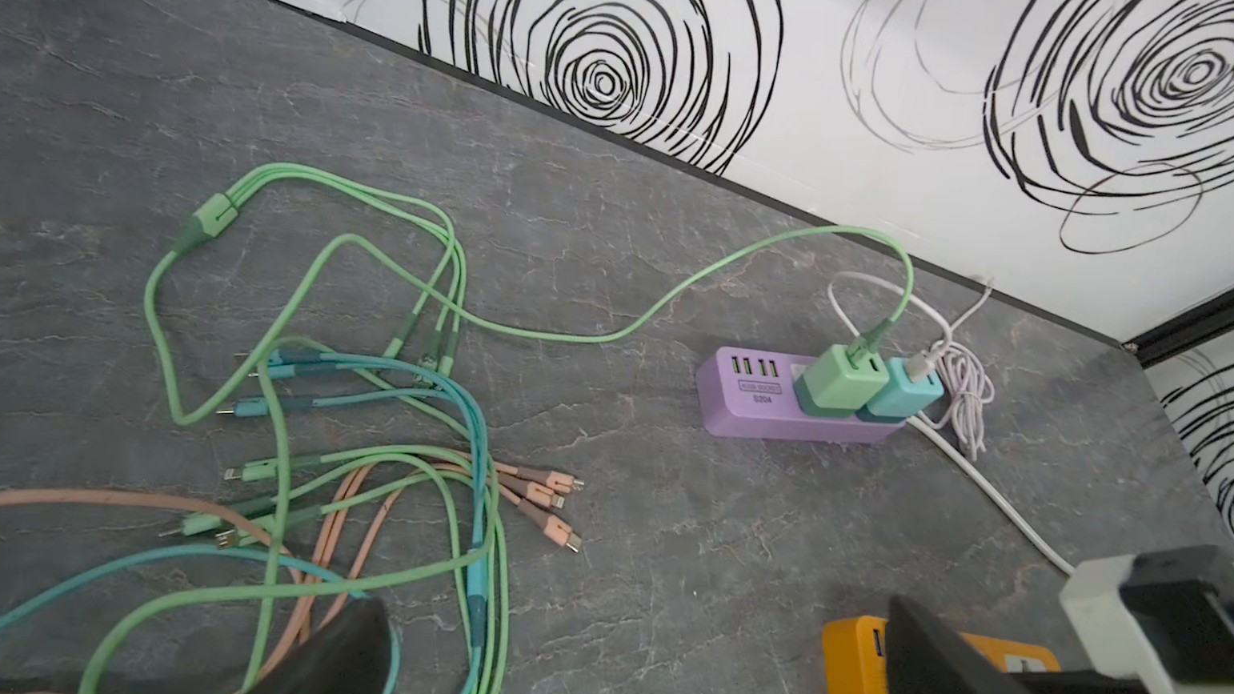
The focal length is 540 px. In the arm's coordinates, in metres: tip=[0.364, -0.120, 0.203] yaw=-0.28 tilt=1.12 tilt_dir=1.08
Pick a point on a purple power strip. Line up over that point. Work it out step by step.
Purple power strip: pixel (755, 410)
Where the gripper would land: (460, 685)
Gap right in the image: about 0.160 m
Gap up in the image: about 0.143 m
Image right, in the arm's axes = (cos(yaw), sin(yaw)) = (cos(-0.28), sin(-0.28)) = (0.961, -0.276)
Image up, in the arm's axes = (-sin(yaw), cos(yaw)) = (0.276, 0.961)
Move = gap right * image right + gap up * image up = 0.160 * (0.961, -0.276) + 0.143 * (0.276, 0.961) = (0.193, 0.093) m
New position = tip + move = (0.364, -0.120) + (0.193, 0.093) = (0.557, -0.027) m
Length of the move = sqrt(0.193^2 + 0.093^2) = 0.214 m
Already lined up (within 0.02 m)? 0.214 >= 0.02, so no
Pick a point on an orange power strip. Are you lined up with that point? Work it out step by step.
Orange power strip: pixel (855, 666)
Where the gripper would land: (460, 685)
Gap right in the image: about 0.209 m
Gap up in the image: about 0.009 m
Image right, in the arm's axes = (cos(yaw), sin(yaw)) = (cos(-0.28), sin(-0.28)) = (0.961, -0.276)
Image up, in the arm's axes = (-sin(yaw), cos(yaw)) = (0.276, 0.961)
Move = gap right * image right + gap up * image up = 0.209 * (0.961, -0.276) + 0.009 * (0.276, 0.961) = (0.203, -0.049) m
New position = tip + move = (0.364, -0.120) + (0.203, -0.049) = (0.567, -0.169) m
Length of the move = sqrt(0.203^2 + (-0.049)^2) = 0.209 m
Lined up (within 0.02 m)? 0.209 >= 0.02, so no
